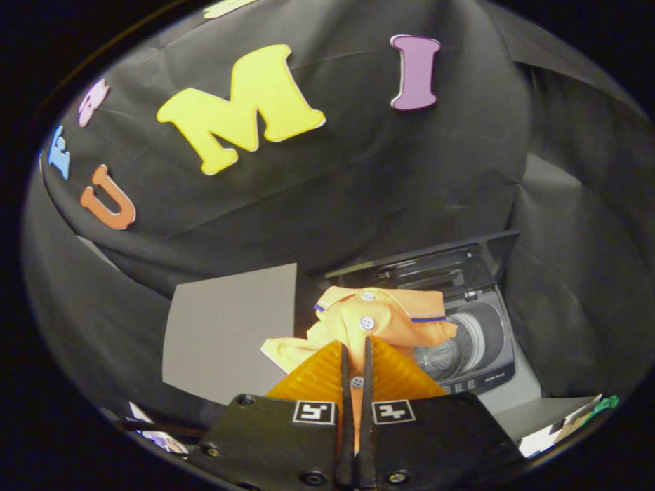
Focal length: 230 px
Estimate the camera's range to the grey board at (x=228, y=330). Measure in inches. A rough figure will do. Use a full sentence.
From the lens, the grey board at (x=228, y=330) is about 14 inches away.
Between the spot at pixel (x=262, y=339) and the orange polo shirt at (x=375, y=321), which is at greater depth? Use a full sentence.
Comparing how far the spot at pixel (x=262, y=339) and the orange polo shirt at (x=375, y=321) are from the camera, the farther is the spot at pixel (x=262, y=339).
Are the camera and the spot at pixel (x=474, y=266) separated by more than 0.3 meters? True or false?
True.
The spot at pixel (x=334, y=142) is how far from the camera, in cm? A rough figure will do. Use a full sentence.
The distance from the camera to the spot at pixel (x=334, y=142) is 53 centimeters.
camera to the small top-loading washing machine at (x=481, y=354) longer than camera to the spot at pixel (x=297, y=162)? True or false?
False.
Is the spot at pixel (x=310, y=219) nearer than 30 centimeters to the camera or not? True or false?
False.
